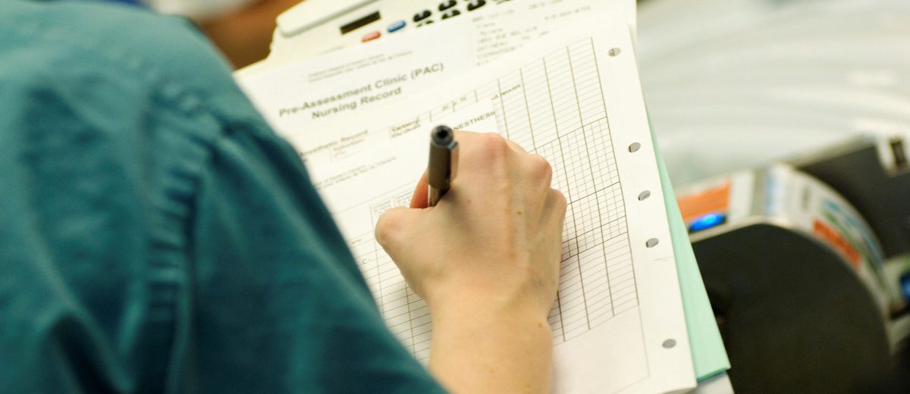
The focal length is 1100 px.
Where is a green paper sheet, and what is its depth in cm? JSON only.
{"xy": [692, 288], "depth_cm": 63.7}
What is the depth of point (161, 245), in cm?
43.0
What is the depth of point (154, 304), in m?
0.426
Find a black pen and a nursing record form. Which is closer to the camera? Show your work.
Black pen: pixel (440, 163), depth: about 62.3 cm
Nursing record form: pixel (592, 176), depth: about 69.8 cm
Comparison: 62.3 < 69.8
Closer: black pen
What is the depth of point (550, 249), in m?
0.656
